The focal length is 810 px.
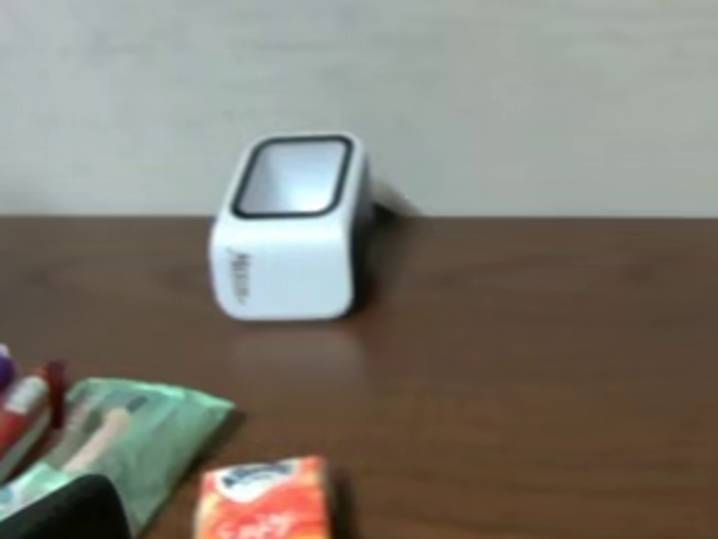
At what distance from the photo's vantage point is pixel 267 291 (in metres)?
0.523

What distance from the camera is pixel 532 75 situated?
57.3 cm

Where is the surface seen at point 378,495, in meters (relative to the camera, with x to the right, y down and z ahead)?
(0.011, 0.104, 0.378)

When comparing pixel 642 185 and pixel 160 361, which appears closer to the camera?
pixel 160 361

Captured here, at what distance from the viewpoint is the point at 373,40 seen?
600mm

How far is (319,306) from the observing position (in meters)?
0.519

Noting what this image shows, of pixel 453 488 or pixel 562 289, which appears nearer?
pixel 453 488

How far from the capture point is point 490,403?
0.423 metres

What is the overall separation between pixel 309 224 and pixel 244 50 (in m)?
0.197

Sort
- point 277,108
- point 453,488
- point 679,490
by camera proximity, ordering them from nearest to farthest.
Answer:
point 679,490 < point 453,488 < point 277,108

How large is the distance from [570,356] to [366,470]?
0.135 meters

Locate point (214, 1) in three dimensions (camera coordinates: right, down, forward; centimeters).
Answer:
(-10.4, -20.0, 62.5)

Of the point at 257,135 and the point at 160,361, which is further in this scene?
the point at 257,135

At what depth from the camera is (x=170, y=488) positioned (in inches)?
15.78

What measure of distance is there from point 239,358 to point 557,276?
0.209 meters

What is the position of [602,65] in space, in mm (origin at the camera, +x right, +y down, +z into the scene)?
(174, -146, 553)

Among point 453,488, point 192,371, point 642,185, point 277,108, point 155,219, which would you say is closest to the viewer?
point 453,488

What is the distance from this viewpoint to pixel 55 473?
362 mm

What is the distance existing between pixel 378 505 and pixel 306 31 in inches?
14.76

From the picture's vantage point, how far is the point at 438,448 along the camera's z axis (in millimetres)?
399

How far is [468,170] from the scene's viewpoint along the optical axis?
2.047 feet

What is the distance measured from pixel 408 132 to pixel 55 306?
0.907 feet

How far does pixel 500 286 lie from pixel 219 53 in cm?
28.8
